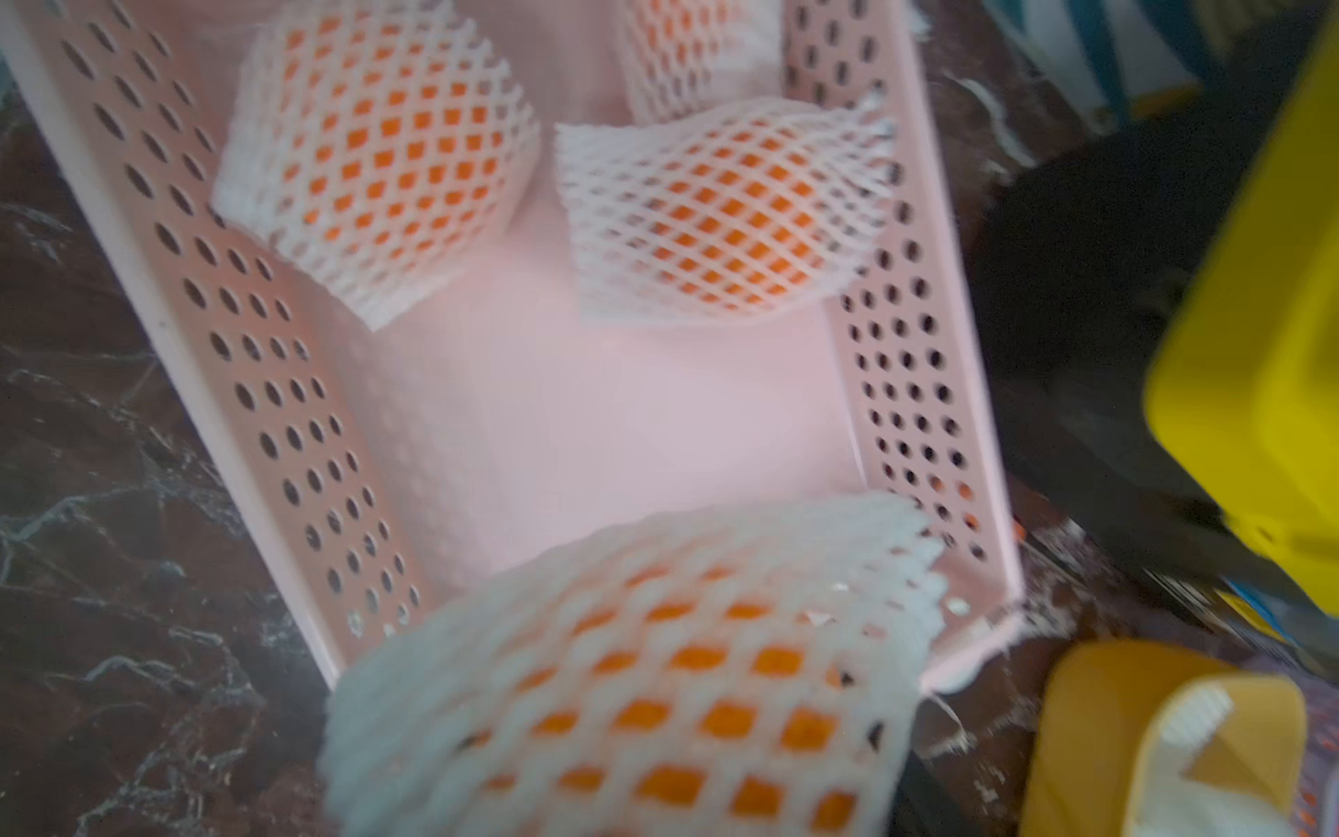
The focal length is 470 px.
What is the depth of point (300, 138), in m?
0.13
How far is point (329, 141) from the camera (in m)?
0.13
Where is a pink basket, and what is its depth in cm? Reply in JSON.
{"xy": [425, 448], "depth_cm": 21.3}
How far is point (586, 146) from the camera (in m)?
0.17
